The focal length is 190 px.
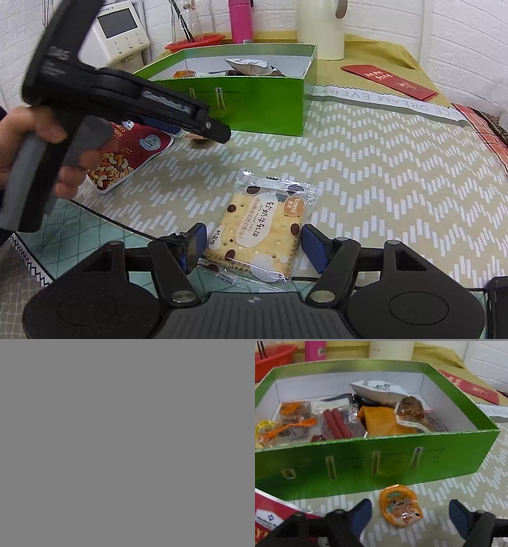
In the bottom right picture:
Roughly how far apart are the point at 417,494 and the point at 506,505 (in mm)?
109

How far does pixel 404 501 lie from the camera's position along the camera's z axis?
0.16 m

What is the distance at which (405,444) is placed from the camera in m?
0.14

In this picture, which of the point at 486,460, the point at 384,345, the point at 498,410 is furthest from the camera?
the point at 384,345

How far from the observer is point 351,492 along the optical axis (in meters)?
0.17

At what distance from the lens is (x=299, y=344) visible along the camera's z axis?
1.585 feet

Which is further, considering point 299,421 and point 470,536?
point 299,421

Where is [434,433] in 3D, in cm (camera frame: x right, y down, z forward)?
(4.3, -0.9, 14.5)

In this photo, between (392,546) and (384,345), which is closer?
(392,546)

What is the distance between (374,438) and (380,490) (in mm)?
69

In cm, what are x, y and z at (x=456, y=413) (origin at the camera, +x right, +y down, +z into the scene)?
(10.2, -4.4, 23.8)

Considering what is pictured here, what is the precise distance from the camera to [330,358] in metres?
0.51

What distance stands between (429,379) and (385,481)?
216 mm

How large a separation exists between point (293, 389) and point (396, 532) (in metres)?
0.28

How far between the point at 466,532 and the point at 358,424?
166 mm

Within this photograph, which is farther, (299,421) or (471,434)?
(299,421)

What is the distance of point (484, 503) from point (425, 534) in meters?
0.08

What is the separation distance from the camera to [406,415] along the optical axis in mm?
218

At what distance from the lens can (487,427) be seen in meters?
0.18

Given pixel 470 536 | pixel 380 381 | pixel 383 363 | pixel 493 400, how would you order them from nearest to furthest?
1. pixel 470 536
2. pixel 380 381
3. pixel 383 363
4. pixel 493 400

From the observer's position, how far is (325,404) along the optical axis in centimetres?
23.6

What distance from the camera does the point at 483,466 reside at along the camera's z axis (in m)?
0.22

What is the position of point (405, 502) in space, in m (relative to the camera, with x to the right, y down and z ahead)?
(0.021, 0.052, 0.159)
